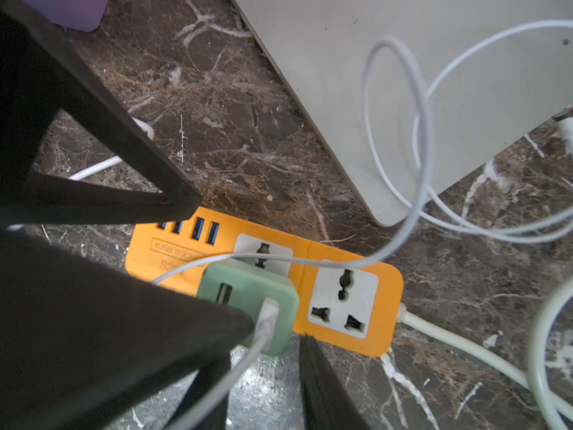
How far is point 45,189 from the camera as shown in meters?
0.083

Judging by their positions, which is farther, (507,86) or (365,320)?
(507,86)

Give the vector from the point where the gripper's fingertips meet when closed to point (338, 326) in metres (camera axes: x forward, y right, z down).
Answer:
(0.043, 0.037, 0.008)

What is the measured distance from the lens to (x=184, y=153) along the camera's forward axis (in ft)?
0.567

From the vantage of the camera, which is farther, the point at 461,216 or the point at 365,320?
the point at 461,216

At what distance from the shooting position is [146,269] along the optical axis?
13.5 cm

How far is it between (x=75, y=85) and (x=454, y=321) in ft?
0.750

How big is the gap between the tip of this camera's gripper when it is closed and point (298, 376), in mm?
87

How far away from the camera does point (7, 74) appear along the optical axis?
0.057 meters

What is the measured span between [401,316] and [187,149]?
17.7 cm

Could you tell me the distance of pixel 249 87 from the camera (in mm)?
180

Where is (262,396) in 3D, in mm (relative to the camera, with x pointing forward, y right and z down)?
(161, -17, 113)

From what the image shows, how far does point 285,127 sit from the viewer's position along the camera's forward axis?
179mm

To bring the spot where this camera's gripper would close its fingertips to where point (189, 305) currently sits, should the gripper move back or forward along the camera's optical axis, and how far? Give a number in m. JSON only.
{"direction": "back", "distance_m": 0.044}

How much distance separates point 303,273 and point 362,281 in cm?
3.3

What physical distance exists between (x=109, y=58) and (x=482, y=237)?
0.303 metres

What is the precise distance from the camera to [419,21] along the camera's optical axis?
0.578ft

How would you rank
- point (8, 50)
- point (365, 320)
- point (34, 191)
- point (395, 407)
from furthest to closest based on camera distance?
point (395, 407) > point (365, 320) > point (34, 191) > point (8, 50)

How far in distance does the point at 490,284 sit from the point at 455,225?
0.140 feet

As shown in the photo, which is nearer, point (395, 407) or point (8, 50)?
point (8, 50)

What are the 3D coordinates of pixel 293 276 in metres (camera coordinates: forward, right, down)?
(0.139, 0.003, 0.033)

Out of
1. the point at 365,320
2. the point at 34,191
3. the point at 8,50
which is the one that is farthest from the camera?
the point at 365,320

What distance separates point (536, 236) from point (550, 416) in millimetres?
100

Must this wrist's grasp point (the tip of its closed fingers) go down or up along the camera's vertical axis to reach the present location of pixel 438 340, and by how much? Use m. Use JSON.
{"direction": "down", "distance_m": 0.028}

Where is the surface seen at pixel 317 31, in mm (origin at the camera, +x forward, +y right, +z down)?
(172, 21, -121)

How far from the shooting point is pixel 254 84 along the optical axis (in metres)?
0.181

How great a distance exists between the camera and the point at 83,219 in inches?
3.57
